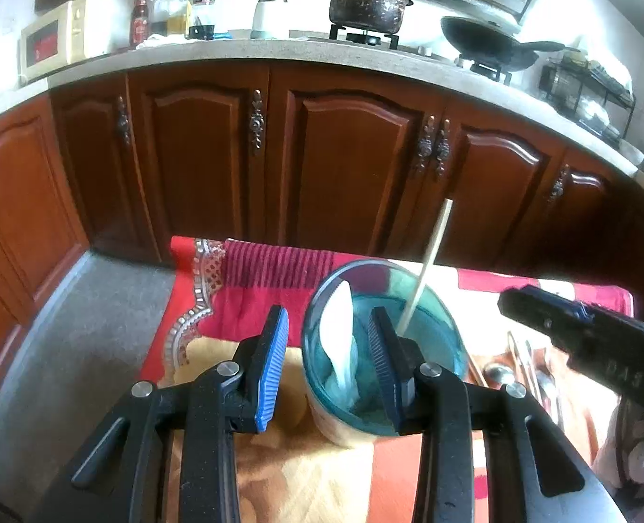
Measured from the camera, pixel 473,369 is 12 in away.
Looking through the camera, pixel 465,305 is about 13 in away.
The range from the camera to pixel 488,348 is 13 in.
Between pixel 566,201 and pixel 413,397, the distance is 37 in.
Pixel 566,201 sits 25 in from the camera.
Pixel 413,397 lies at roughly 3 in from the camera.
Measured from the camera, pixel 181,70 is 20 in away.
Pixel 463,53 is at a depth of 26 in.
